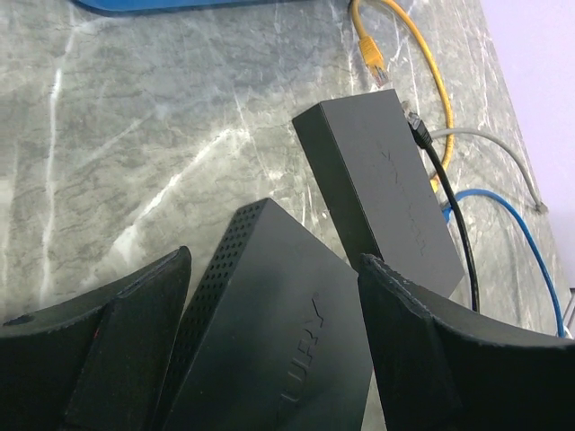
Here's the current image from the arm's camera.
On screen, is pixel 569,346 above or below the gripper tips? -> Below.
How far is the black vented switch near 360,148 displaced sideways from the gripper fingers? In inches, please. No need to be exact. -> 2 in to the right.
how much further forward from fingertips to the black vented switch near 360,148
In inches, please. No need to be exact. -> 4 in.
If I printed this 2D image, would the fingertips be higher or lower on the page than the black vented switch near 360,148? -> Lower.
